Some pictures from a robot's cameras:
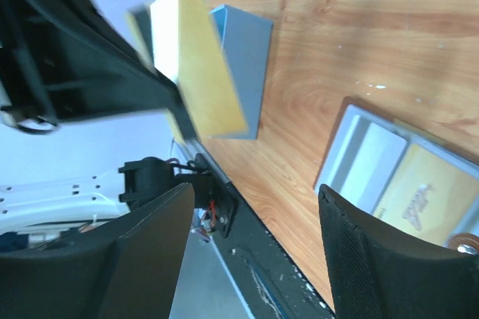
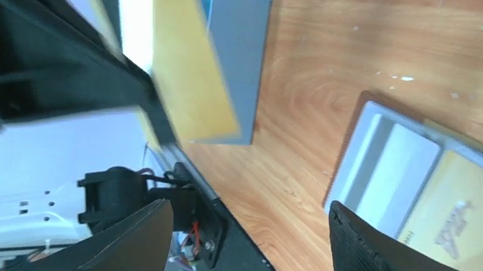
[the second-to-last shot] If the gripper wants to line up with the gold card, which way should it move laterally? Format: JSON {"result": "right"}
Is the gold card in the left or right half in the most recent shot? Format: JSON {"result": "right"}
